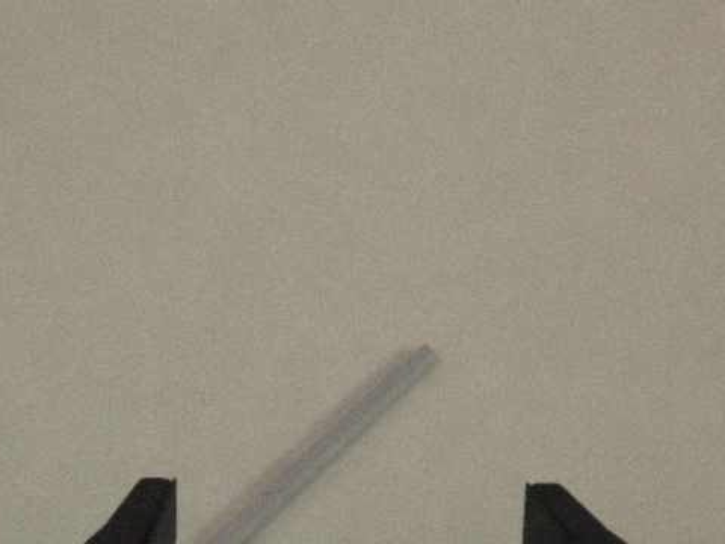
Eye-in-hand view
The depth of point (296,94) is 25.6 cm.
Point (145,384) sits 20.7 cm from the camera.
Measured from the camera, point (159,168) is 24.0 cm away.
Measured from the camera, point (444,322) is 21.9 cm away.
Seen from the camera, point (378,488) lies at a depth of 19.7 cm.
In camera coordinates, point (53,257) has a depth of 22.4 cm.
